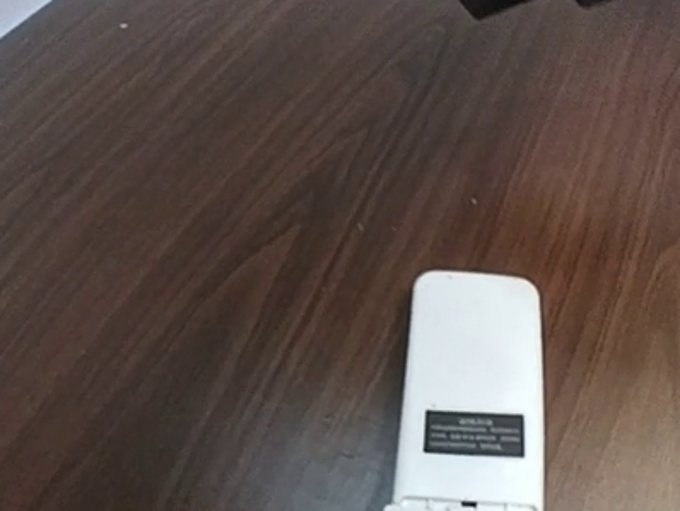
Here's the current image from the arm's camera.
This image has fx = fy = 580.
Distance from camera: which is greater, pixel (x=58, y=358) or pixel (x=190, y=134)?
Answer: Looks like pixel (x=190, y=134).
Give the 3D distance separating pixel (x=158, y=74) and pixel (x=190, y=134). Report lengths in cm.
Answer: Best guess: 8.9 centimeters.
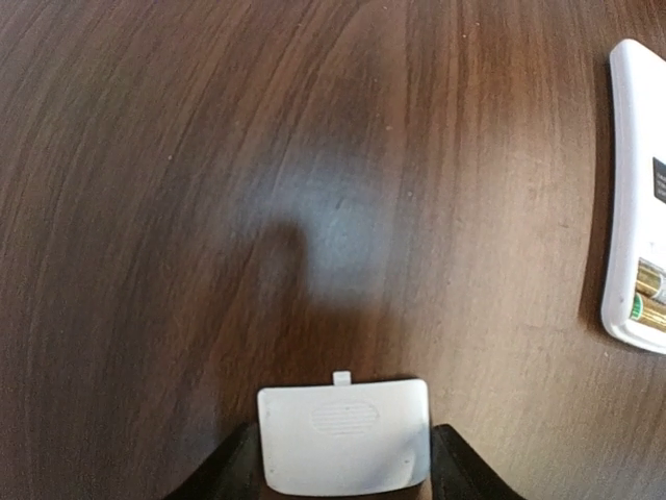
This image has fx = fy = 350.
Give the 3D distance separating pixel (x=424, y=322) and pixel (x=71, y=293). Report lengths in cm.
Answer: Best guess: 12.1 centimeters.
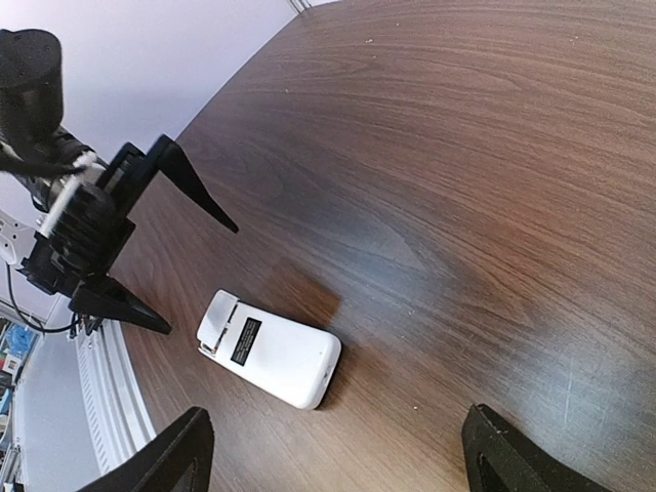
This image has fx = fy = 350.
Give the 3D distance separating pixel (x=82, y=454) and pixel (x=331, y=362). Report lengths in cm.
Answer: Best guess: 40.9 centimeters.
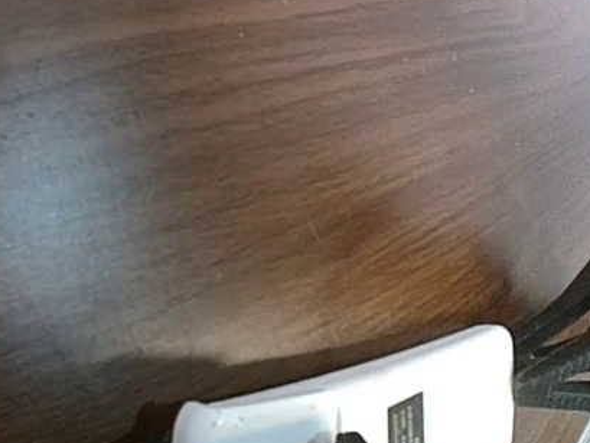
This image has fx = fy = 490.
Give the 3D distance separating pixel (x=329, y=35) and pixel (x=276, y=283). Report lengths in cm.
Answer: Best guess: 7.9 centimeters.
